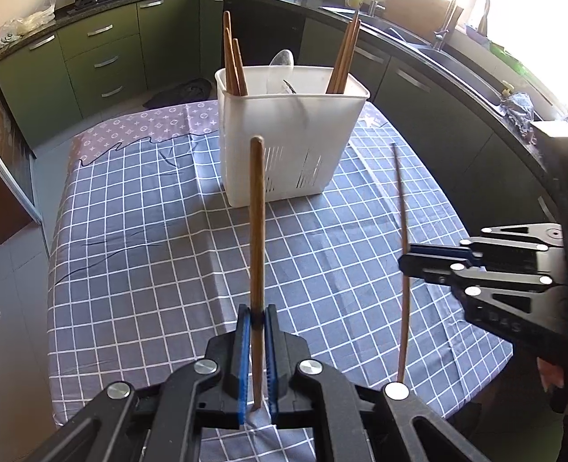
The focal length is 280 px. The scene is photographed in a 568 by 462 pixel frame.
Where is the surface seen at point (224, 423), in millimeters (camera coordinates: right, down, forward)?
(-16, 54, 63)

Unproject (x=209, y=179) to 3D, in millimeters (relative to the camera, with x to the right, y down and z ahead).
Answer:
(-97, -69, 352)

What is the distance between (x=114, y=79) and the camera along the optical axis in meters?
1.267

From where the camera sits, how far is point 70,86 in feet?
3.501

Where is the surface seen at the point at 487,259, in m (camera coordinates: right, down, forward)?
(0.146, 0.018, 0.157)

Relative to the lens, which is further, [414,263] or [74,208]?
[74,208]

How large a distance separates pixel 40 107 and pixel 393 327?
1.865m

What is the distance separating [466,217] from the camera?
81.2 centimetres

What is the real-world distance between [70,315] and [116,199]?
0.163m

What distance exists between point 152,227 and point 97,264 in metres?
0.080

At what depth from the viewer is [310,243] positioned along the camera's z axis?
0.325 metres

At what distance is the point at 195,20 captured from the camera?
1311 millimetres

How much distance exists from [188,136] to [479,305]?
41.8 cm

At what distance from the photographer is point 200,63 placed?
5.341 feet

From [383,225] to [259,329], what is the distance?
0.289m

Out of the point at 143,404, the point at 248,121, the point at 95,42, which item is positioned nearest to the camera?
the point at 143,404

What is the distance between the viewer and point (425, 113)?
75.9 cm

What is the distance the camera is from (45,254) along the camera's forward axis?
0.908m

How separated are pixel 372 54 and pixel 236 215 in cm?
82.9

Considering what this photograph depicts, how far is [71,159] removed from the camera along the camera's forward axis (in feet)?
1.147

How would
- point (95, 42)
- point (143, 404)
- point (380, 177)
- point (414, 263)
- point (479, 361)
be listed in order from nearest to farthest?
point (143, 404), point (414, 263), point (479, 361), point (380, 177), point (95, 42)

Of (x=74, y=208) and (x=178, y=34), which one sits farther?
(x=178, y=34)

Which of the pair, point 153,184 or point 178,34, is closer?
point 153,184
